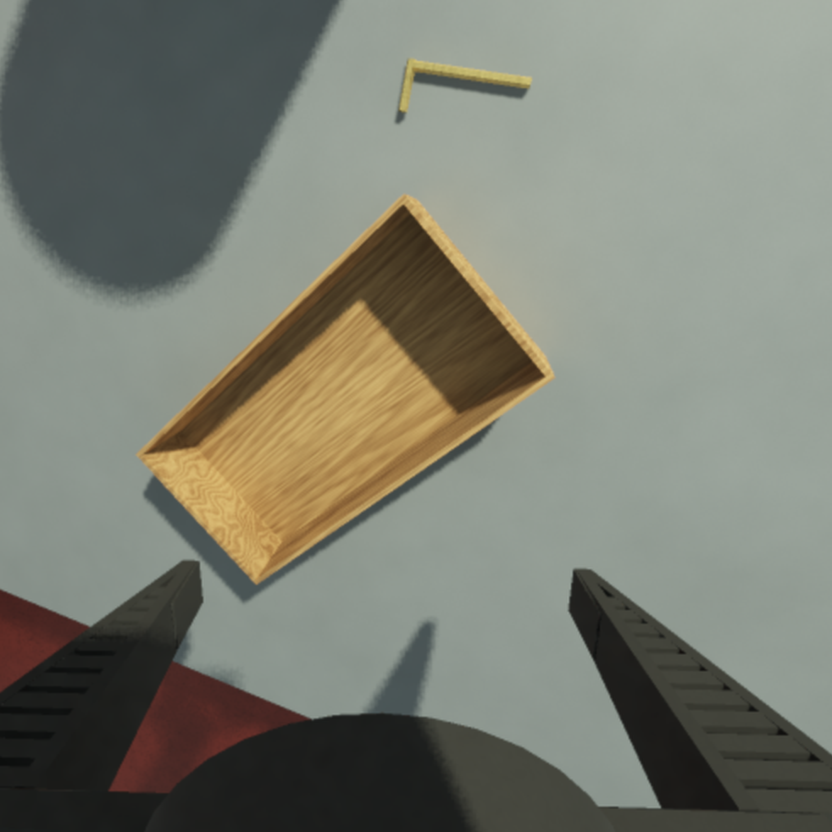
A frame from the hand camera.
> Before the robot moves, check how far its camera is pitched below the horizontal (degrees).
~68°
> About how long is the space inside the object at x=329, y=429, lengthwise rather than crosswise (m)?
~0.14 metres
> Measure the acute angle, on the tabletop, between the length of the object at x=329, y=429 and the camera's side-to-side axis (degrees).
~40°
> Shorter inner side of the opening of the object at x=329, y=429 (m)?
~0.07 metres
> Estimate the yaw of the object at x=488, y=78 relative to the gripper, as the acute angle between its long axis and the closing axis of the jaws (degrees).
~10°
